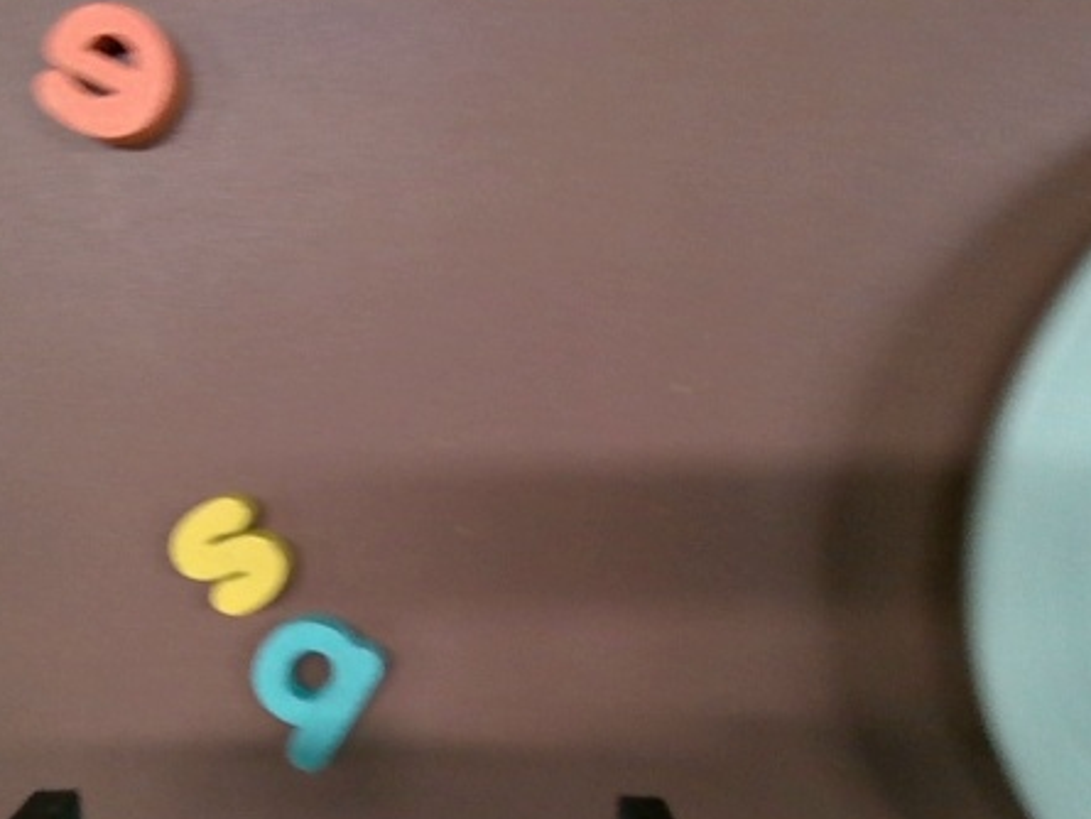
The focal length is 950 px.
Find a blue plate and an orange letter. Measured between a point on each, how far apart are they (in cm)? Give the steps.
Blue plate: at (1082, 594), depth: about 19.7 cm
Orange letter: at (111, 87), depth: about 18.8 cm
Offset across the image: about 22.5 cm
Depth offset = 19.7 - 18.8 = 0.9 cm
Total distance = sqrt(offset across the image^2 + depth offset^2) = sqrt(22.5^2 + 0.9^2) = 22.5 cm
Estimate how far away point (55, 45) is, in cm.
18.7
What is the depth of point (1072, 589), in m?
0.197
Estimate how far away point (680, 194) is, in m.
0.196
